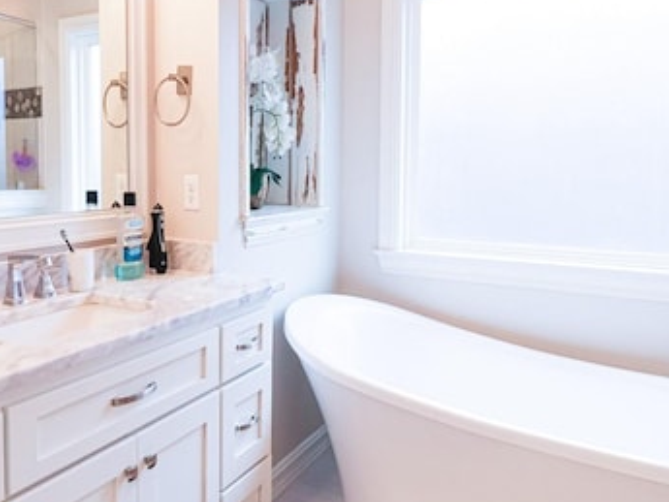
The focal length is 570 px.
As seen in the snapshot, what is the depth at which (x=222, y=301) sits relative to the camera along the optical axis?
151 centimetres

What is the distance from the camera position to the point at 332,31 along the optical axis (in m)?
2.57

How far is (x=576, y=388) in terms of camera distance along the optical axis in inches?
88.1

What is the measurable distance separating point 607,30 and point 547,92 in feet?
1.01

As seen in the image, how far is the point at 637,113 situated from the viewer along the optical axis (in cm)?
235

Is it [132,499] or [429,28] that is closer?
[132,499]

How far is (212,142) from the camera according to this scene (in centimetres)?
187

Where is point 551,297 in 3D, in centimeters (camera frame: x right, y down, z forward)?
(86, 18, 244)

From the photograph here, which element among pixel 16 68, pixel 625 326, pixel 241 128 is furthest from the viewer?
pixel 625 326

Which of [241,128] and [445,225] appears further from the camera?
[445,225]

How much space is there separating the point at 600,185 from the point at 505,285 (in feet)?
1.81

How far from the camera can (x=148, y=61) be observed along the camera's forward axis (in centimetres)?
190

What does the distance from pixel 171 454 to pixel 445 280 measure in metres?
1.57

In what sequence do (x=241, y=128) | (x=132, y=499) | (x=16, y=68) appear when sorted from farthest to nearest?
1. (x=241, y=128)
2. (x=16, y=68)
3. (x=132, y=499)

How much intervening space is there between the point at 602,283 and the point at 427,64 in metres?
1.19

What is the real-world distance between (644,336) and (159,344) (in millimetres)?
1854

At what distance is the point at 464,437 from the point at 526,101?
149cm

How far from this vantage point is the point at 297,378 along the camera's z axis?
2496 millimetres

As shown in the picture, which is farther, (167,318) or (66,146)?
(66,146)

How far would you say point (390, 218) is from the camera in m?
2.67

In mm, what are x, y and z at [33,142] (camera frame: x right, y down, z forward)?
(-897, -324, 1592)

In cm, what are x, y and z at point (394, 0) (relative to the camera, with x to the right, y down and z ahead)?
(26, -113, 255)

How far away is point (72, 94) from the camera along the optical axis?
1.70m
